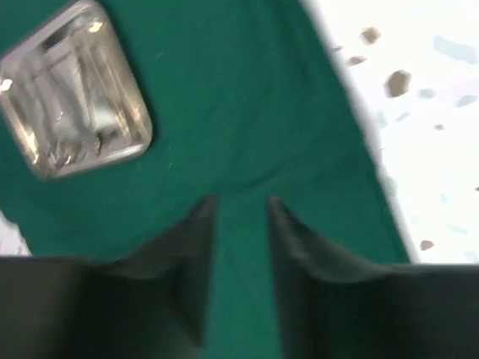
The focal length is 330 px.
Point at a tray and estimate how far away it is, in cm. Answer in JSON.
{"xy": [135, 92], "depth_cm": 33.6}
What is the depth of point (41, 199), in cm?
50.5
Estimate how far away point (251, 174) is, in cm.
31.2
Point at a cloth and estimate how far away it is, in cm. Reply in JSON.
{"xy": [245, 80], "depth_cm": 28.0}
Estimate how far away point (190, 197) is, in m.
0.358
